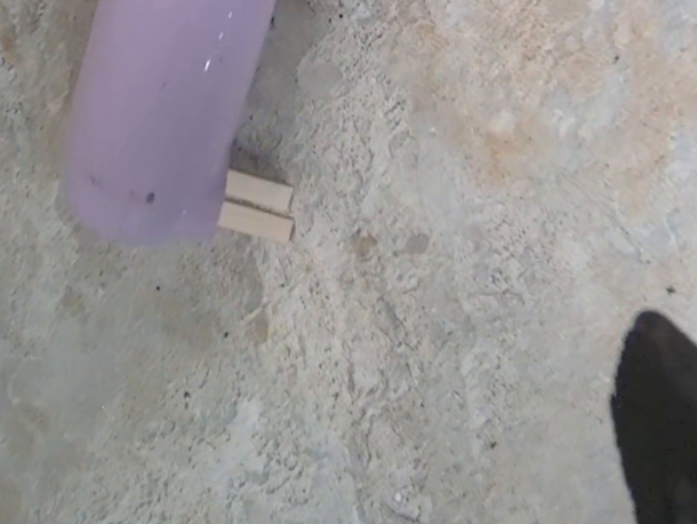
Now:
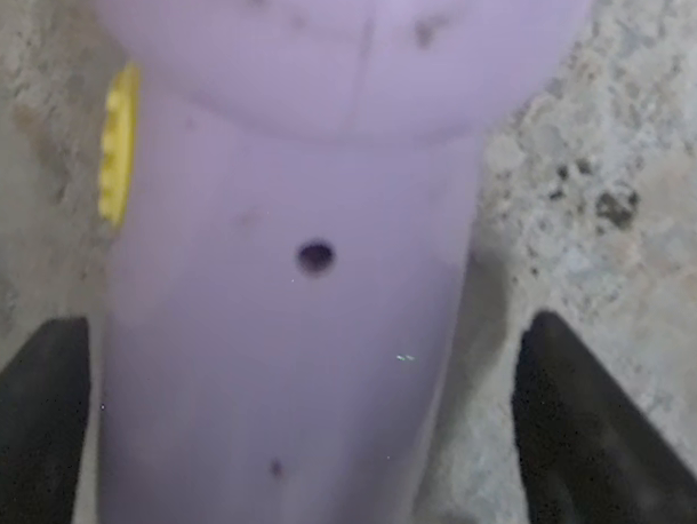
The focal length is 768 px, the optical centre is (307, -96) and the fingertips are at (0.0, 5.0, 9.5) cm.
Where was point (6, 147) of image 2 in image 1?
out of view
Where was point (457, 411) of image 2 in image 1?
[288, 102]
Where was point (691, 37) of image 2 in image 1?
out of view
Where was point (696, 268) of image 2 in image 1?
[424, 21]
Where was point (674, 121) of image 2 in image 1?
out of view
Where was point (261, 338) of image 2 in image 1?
out of view
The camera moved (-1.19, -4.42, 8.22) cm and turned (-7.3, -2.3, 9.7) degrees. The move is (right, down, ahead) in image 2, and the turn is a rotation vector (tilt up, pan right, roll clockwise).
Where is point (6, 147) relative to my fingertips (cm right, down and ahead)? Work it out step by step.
Match in image 1: out of view, so can't triangulate
Depth by eye ≈ 10.5 cm
Right of the camera ≈ -4.1 cm
Down from the camera ≈ 3.1 cm
From the fingertips = (right, down, depth) − fingertips = (-4.1, 3.1, 10.5) − (0.0, 5.0, 9.5) = (-4.1, -1.9, 1.0) cm
Would closing now pinch that exact spot? no
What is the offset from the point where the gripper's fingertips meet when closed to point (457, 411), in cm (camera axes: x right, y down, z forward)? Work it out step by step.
Match in image 1: (288, 102)
Lens distortion: small
With the camera's turn undone = (288, 102) rotated by (7.3, 2.3, -9.7) degrees = (344, -1)
Shift in y = -1 − 411 = -412 px
Pixels from centre = -1 − (-96) = 95 px
Depth = (focal length × move down − pixels from centre × move ahead) ÷ shift = (768 × (-4.42) − 95 × 8.22) ÷ (-412) = (-3394.56 − 780.9) ÷ (-412) = -4175.46 ÷ (-412) = 10.1 cm
Right of the camera ≈ 2.0 cm
Down from the camera ≈ 6.2 cm
From the fingertips = (right, down, depth) − fingertips = (2.0, 6.2, 10.1) − (0.0, 5.0, 9.5) = (2.0, 1.2, 0.6) cm
Would closing now pinch that exact spot? maybe
